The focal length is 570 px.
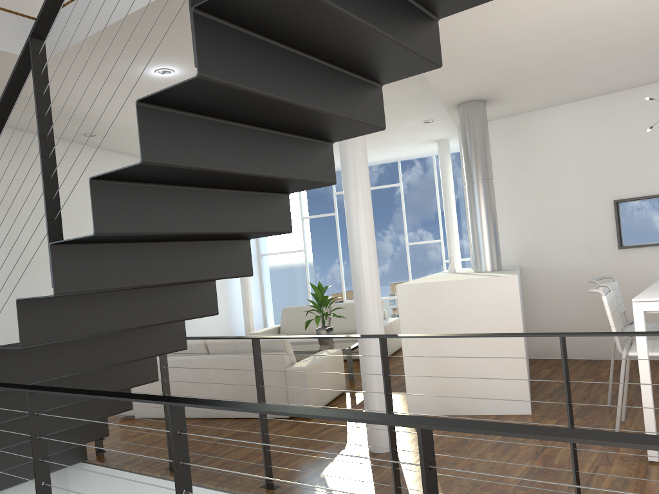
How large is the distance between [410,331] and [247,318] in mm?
4482

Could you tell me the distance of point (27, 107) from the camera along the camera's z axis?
4249 millimetres

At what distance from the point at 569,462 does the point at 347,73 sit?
200cm

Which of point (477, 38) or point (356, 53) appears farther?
point (477, 38)

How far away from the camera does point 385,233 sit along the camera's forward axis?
8240mm

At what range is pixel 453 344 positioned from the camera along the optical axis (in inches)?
141

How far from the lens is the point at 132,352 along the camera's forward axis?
2.58 meters

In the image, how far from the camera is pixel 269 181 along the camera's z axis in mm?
2037

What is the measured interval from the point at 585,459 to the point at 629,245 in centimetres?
268

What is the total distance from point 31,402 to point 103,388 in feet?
3.02

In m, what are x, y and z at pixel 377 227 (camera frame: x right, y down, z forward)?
(0.70, -0.50, 8.28)

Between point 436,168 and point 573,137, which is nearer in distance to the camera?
point 573,137

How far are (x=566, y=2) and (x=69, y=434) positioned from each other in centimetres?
341

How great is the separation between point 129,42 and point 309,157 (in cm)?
180

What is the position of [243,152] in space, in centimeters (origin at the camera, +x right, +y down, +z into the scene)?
(-28, -35, 185)

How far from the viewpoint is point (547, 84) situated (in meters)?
4.26

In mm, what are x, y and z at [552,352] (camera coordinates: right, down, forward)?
(1978, 801, 5060)

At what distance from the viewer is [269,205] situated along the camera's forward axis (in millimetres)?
2306

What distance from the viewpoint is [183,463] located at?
1.42m

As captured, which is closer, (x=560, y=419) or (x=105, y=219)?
(x=105, y=219)

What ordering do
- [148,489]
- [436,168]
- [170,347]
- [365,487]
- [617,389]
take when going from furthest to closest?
[436,168] → [617,389] → [148,489] → [170,347] → [365,487]

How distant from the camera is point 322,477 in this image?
8.97ft

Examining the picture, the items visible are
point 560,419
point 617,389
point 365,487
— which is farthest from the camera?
point 617,389
